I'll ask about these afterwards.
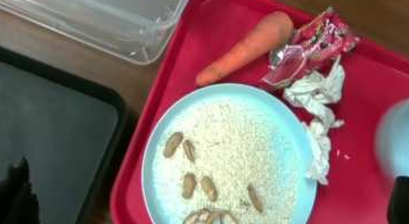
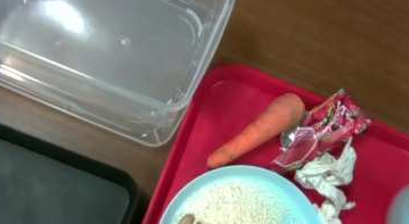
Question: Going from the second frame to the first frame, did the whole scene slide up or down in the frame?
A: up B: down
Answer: A: up

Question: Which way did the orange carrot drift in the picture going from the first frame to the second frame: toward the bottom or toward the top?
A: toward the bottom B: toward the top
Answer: A: toward the bottom

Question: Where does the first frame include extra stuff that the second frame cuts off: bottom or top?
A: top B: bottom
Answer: B: bottom

